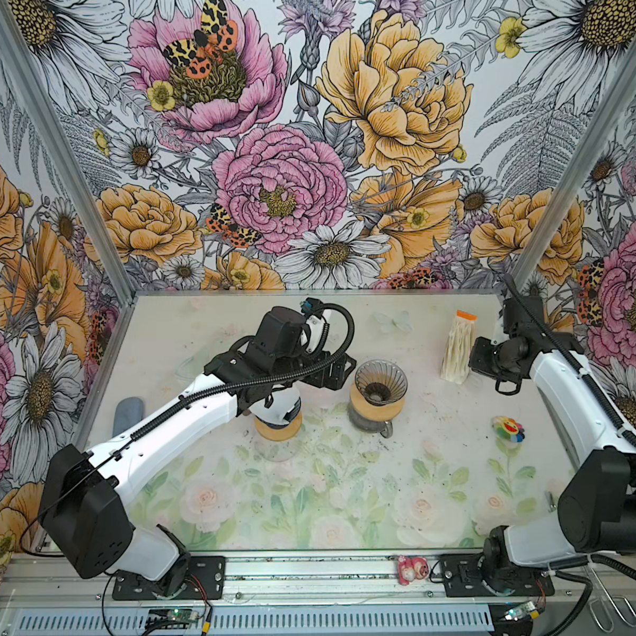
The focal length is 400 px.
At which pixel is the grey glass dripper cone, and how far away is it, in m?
(384, 383), 0.897 m
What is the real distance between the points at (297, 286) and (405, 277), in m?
0.34
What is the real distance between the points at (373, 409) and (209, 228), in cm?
65.3
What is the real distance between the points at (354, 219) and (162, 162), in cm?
50.2
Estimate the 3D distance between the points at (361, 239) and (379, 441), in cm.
54.5
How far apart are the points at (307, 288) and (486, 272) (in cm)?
55.5
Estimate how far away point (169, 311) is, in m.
1.20
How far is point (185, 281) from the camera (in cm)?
125.2
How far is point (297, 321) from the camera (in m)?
0.60
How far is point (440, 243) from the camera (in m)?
1.15
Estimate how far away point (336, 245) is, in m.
1.15
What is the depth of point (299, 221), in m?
1.09
